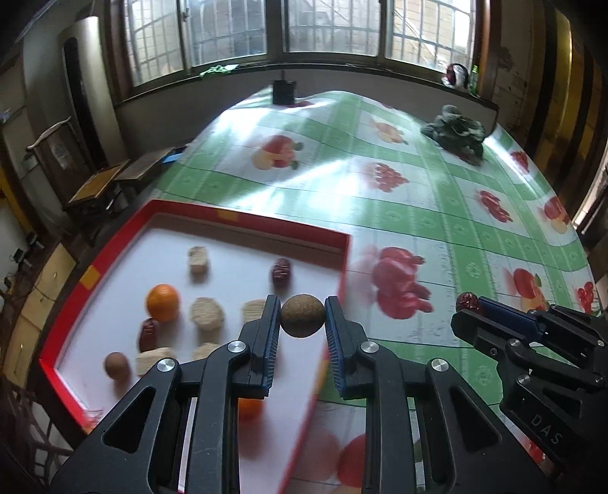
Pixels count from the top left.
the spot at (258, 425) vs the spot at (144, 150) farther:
the spot at (144, 150)
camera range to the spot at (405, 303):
20.4 centimetres
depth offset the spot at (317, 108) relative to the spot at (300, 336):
33.3 centimetres
